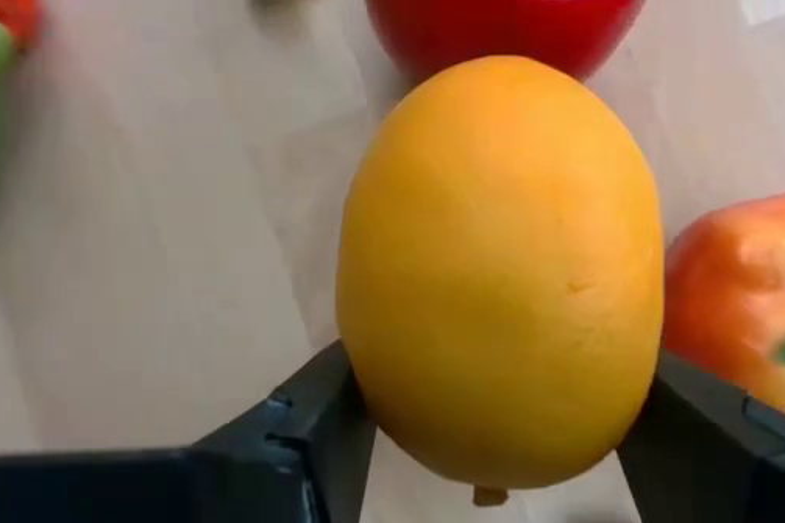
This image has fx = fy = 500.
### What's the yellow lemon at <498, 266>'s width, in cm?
5.0 cm.

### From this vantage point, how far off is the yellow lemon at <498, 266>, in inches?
2.7 in.

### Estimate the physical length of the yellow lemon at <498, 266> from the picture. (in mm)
73 mm.

